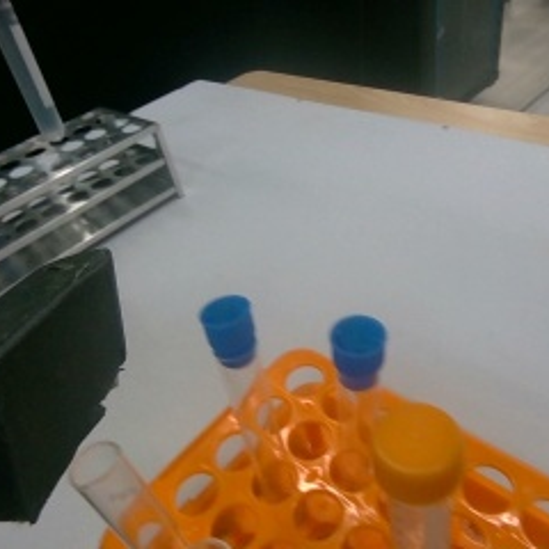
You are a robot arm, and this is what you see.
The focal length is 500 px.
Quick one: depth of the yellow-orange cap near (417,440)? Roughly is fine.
About 4 inches.
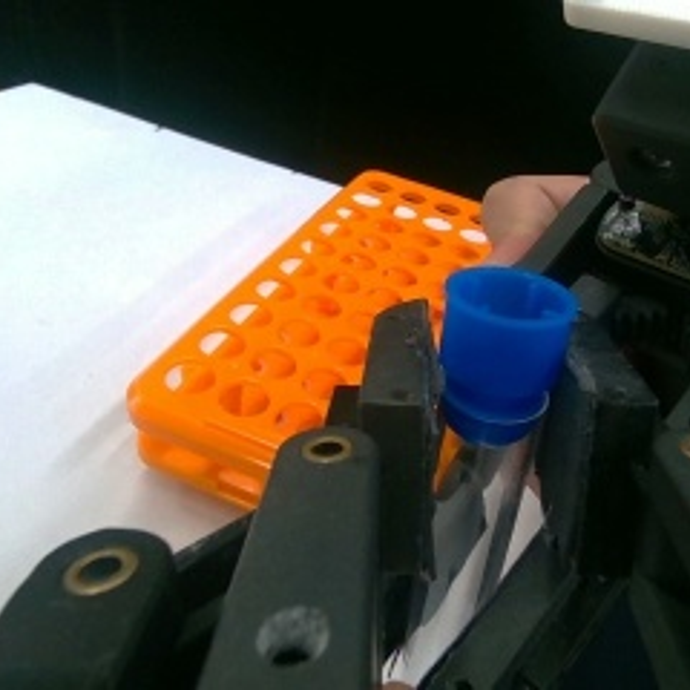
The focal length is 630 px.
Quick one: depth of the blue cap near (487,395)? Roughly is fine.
About 3 inches.
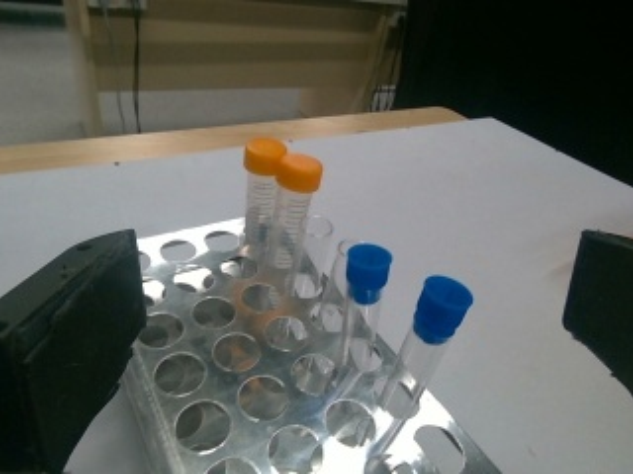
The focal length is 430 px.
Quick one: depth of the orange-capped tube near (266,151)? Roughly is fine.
About 8 inches.
